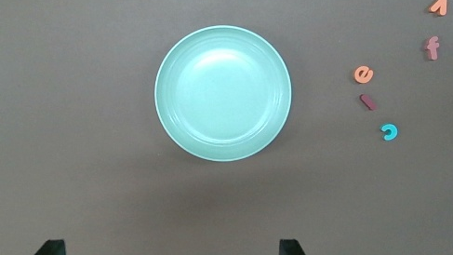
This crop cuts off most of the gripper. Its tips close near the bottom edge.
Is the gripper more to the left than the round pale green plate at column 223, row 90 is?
Yes.

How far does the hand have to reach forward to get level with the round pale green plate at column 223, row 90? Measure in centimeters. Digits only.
38.1

